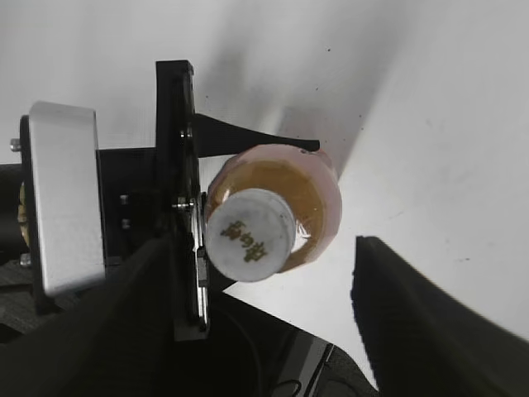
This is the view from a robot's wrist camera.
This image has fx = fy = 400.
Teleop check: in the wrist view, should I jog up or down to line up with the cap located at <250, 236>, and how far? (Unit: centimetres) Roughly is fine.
Up: 1 centimeter
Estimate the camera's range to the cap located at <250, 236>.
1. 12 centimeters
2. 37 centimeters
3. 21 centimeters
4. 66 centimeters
1.
